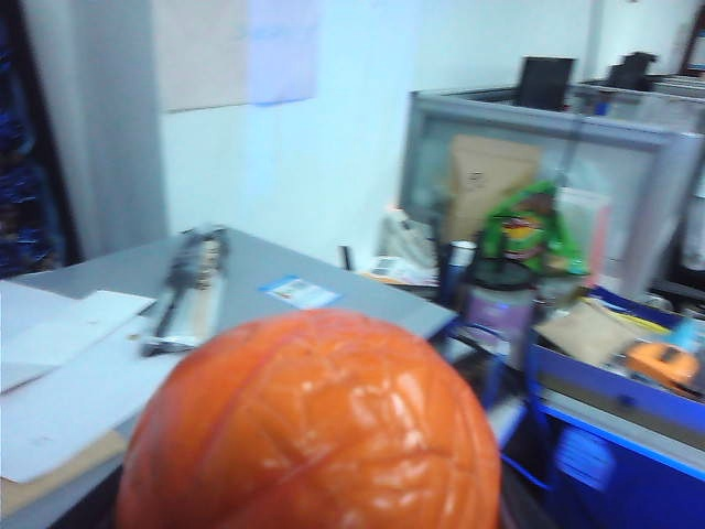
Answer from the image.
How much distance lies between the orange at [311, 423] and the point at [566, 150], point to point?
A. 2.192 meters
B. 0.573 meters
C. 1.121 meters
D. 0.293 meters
C
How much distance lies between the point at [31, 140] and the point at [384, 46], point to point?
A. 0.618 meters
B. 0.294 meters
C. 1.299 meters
A
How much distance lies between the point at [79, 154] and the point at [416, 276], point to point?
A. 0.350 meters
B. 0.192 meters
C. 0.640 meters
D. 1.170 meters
C
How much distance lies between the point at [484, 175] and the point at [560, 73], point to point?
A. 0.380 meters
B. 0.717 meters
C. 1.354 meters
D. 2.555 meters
B
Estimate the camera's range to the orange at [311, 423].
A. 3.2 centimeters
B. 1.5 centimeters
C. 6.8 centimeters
C
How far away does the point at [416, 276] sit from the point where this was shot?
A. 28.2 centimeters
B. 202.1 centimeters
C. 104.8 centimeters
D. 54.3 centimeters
C
